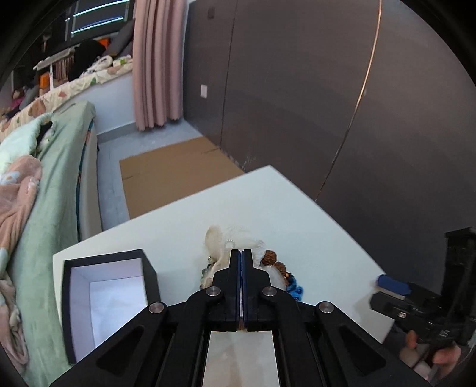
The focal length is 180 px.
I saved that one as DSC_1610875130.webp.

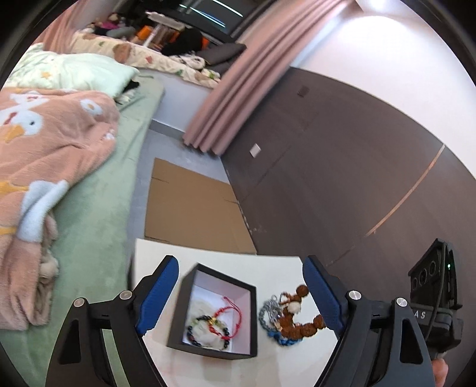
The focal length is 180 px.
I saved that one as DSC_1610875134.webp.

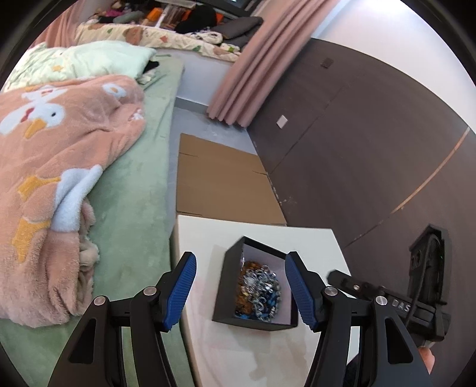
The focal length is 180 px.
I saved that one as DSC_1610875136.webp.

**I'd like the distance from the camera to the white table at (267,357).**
20.2cm

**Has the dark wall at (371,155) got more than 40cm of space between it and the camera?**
yes

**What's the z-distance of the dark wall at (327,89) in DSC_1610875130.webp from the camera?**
46.7cm

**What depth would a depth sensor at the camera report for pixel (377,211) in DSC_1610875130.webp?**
48.5cm

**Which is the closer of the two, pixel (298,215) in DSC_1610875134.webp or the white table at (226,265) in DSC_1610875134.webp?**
the white table at (226,265) in DSC_1610875134.webp

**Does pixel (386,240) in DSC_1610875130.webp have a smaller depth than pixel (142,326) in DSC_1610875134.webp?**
no

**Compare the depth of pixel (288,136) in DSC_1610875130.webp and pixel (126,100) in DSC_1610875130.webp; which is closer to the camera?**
pixel (288,136) in DSC_1610875130.webp

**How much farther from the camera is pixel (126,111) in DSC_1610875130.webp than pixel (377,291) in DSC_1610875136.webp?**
105.1cm

